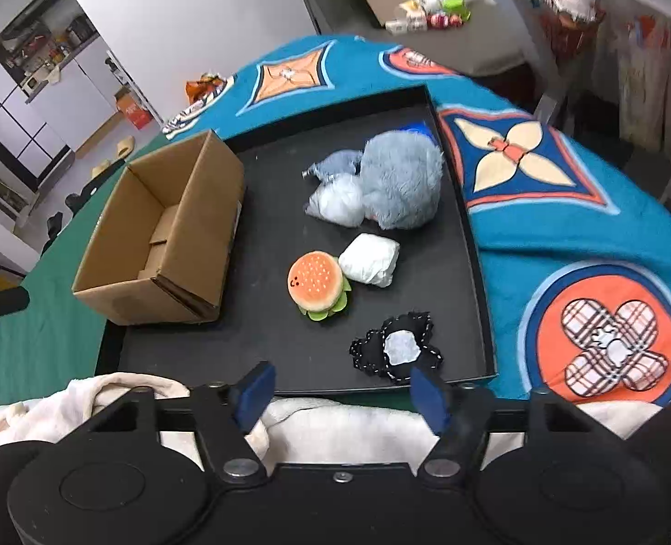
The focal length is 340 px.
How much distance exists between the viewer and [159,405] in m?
0.079

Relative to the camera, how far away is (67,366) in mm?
391

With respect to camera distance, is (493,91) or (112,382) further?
(493,91)

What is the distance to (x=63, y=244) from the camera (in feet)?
1.876

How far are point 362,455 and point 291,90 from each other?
1.779 feet

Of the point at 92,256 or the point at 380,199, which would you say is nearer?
the point at 380,199

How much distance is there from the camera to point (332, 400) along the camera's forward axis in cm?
25.5

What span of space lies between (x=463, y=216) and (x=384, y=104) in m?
0.196

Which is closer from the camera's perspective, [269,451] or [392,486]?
[392,486]

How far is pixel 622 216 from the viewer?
24.1cm

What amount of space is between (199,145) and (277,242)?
0.496 feet

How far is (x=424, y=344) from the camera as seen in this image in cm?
24.6

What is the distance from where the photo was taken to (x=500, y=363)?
23.6cm

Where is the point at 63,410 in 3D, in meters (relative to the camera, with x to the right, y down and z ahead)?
(-0.300, 0.146, 0.262)

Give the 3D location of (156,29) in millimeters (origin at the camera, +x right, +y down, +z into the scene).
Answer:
(-778, -1062, 1045)

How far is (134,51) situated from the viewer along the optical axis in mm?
1062

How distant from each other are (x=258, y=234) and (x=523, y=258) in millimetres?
269

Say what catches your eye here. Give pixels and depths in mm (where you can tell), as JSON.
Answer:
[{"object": "cream towel", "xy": [118, 393]}, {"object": "burger plush", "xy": [318, 285], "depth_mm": 277}, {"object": "black tray", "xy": [476, 278], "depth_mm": 261}, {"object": "fluffy grey plush", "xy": [400, 177], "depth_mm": 257}, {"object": "clear stuffing bag", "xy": [338, 205]}]
